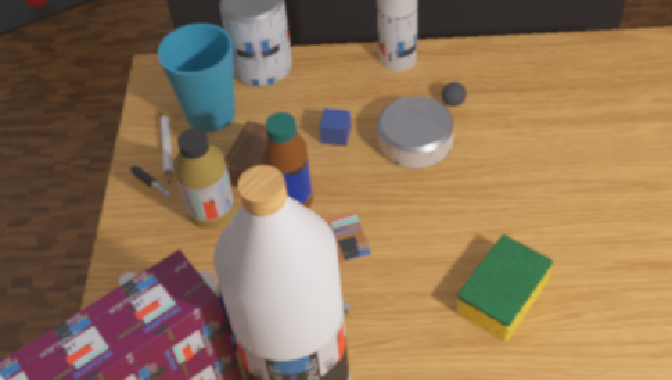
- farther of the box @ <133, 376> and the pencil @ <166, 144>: the pencil
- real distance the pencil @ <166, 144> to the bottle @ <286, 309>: 45 centimetres
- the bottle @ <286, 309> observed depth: 60 centimetres
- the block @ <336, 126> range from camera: 97 centimetres
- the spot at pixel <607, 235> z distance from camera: 89 centimetres
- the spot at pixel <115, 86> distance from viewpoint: 228 centimetres
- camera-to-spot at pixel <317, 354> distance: 66 centimetres
